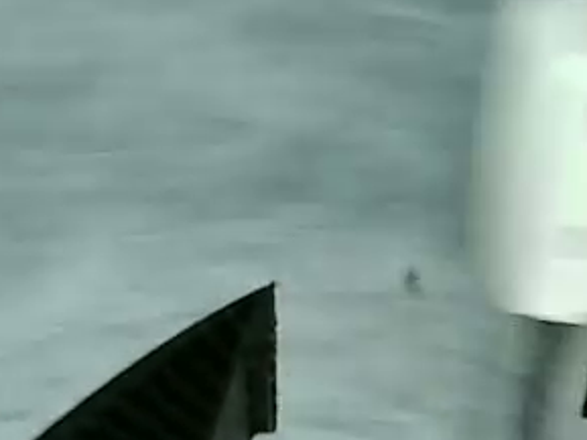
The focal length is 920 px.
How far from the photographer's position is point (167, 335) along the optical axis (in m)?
0.171

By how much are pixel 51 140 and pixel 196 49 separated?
0.027 metres

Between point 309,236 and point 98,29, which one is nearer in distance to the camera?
point 98,29

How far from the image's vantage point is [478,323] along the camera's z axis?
0.572 ft

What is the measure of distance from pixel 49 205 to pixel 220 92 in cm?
3.5

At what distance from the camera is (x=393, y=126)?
13.8 centimetres

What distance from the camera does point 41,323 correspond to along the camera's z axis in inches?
6.51

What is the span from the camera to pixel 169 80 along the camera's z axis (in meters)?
0.131

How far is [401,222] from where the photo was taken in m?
0.153

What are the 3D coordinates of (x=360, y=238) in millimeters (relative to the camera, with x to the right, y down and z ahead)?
(11, 3, 155)

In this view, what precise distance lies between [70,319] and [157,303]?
0.053 ft

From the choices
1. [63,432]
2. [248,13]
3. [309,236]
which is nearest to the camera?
[63,432]

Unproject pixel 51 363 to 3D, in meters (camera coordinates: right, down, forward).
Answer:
(-0.045, 0.027, 0.173)

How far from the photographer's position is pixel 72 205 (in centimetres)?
14.6

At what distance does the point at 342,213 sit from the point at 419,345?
40 mm

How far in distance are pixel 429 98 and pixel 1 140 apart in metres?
0.063

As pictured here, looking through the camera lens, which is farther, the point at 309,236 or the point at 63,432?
the point at 309,236

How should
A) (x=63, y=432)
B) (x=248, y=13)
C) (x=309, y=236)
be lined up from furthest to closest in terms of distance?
(x=309, y=236) → (x=248, y=13) → (x=63, y=432)

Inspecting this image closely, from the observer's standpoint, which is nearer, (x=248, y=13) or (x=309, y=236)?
(x=248, y=13)

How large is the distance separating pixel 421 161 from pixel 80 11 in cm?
5.6

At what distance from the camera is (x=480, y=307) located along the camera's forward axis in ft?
0.562

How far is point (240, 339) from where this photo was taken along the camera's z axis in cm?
12.1

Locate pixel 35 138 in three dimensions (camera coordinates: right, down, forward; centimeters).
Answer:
(-3.8, -1.2, 13.7)
